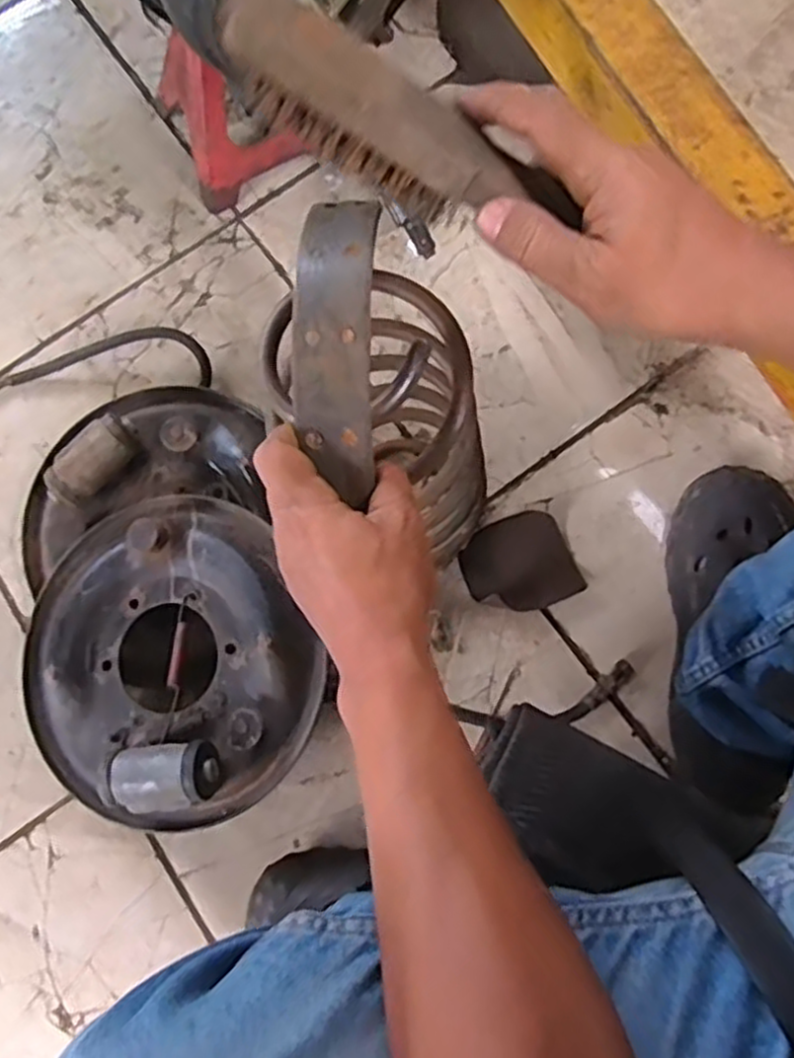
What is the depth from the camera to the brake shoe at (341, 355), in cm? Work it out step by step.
Edge pixels: (353, 200), (349, 507)
Physical span across the line of sight ≈ 15.8 cm
Span in the image = √((353 - 349)² + (507 - 200)²) = 307 px
Focal length ≈ 750 px
Depth = focal length × physical span / span in the image = 750 × 15.8 / 307 = 38.6 cm
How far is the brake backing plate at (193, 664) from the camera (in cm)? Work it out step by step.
Edge pixels: (175, 495), (175, 832)
Physical span across the line of sight ≈ 28.4 cm
Span in the image = 832 - 495 = 337 px
Depth = focal length × physical span / span in the image = 750 × 28.4 / 337 = 63.2 cm
